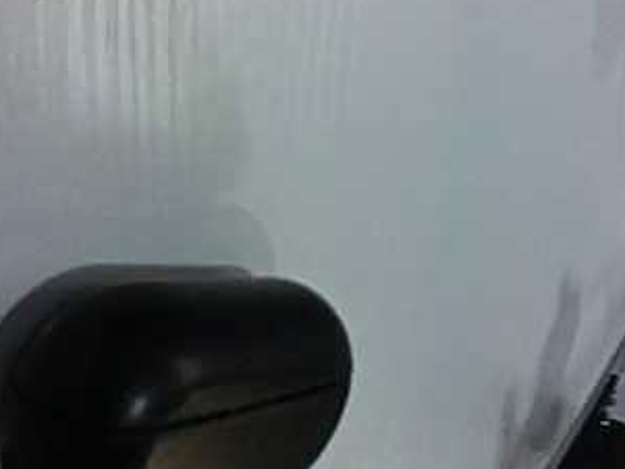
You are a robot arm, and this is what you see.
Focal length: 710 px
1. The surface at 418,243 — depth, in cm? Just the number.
18.9
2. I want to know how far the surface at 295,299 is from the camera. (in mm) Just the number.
111
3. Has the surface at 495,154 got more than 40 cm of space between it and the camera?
nope
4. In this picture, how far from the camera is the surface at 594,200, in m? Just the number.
0.365
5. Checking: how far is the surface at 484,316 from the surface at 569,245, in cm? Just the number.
11.2
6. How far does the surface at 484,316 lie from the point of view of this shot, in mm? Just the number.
257
